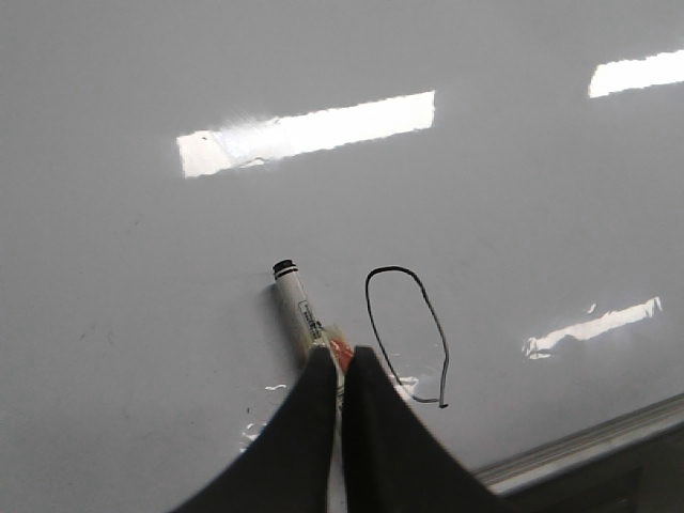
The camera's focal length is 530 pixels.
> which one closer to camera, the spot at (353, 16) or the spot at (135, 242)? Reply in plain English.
In this photo, of the spot at (353, 16) and the spot at (135, 242), the one closer to the camera is the spot at (135, 242).
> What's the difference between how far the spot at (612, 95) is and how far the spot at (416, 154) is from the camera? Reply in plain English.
Taking the spot at (416, 154) as the reference, the spot at (612, 95) is farther away by 70 millimeters.
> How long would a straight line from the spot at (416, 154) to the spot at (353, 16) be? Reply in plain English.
distance from the spot at (416, 154) to the spot at (353, 16) is roughly 127 millimeters
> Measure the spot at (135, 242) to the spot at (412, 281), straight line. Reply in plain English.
Going straight from the spot at (135, 242) to the spot at (412, 281) covers 177 millimeters.
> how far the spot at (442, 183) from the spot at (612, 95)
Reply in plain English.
A straight line from the spot at (442, 183) to the spot at (612, 95) would be 195 millimeters long.
